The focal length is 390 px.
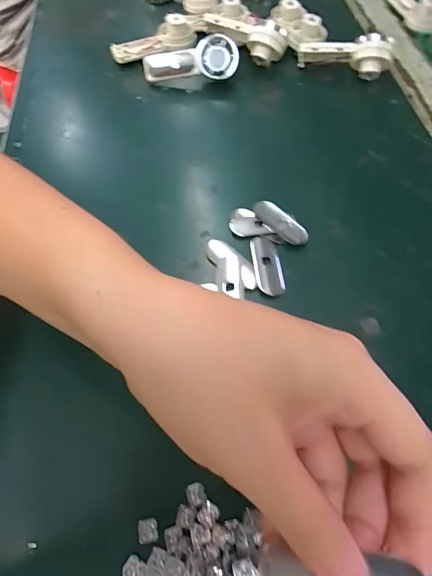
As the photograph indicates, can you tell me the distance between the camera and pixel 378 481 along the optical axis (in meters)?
0.137

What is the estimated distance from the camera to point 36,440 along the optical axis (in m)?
0.280

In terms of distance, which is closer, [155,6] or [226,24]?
[226,24]

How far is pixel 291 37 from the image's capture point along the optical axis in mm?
423

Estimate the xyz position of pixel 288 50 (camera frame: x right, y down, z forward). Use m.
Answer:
(0.081, -0.265, 0.437)

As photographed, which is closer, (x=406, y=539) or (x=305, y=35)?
(x=406, y=539)

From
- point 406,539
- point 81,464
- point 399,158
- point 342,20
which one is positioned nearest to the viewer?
point 406,539

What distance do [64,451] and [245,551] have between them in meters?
0.153

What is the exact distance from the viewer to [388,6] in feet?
1.583

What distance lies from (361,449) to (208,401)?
6.4 centimetres

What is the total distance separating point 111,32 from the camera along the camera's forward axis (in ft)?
1.615

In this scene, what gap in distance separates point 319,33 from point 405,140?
6.41 inches

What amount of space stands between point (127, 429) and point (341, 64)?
41.9 centimetres

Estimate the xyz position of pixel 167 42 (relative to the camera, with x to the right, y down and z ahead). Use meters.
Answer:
(-0.053, -0.268, 0.429)

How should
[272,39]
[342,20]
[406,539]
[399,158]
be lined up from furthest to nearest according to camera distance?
[342,20] > [272,39] > [399,158] > [406,539]

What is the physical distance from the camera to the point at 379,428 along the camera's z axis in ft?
0.403

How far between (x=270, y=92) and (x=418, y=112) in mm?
149

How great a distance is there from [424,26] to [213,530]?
0.567 metres

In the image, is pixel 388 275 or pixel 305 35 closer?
pixel 388 275

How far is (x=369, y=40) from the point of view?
1.271 ft

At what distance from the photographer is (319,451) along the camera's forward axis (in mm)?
147

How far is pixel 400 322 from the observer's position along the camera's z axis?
0.883 feet

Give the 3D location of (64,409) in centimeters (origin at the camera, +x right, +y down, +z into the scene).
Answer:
(-11.2, 9.0, 29.1)
